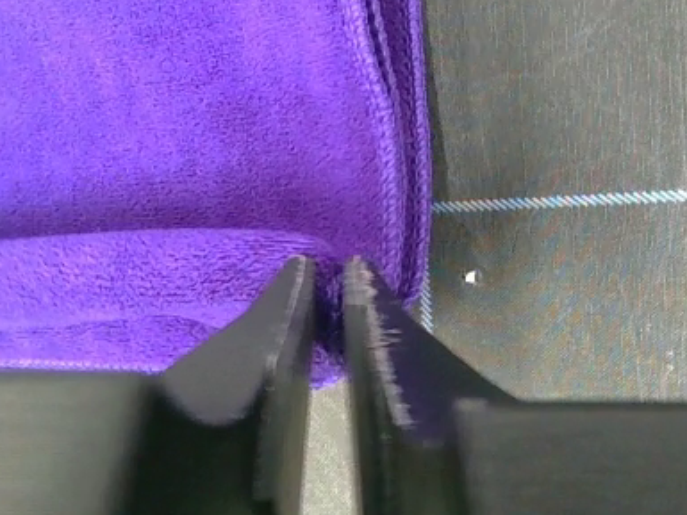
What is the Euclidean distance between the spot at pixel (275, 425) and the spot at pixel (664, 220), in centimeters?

12.8 cm

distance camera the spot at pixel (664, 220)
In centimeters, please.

17.2 cm

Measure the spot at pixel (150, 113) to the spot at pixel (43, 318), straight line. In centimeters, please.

6.6 cm

